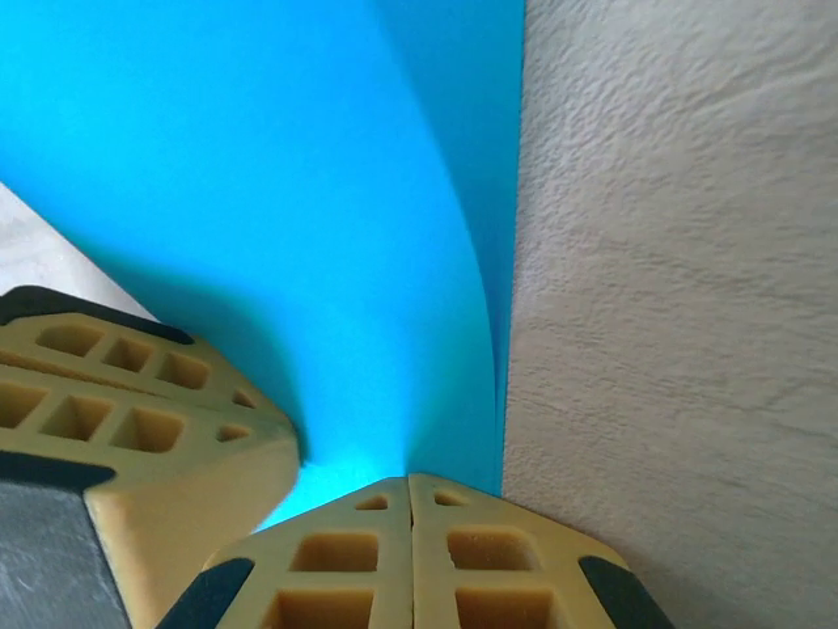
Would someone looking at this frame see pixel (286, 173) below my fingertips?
no
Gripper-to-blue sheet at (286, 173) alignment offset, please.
0.8 in left, then 2.2 in up
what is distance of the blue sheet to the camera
2.9 in
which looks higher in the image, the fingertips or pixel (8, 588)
the fingertips
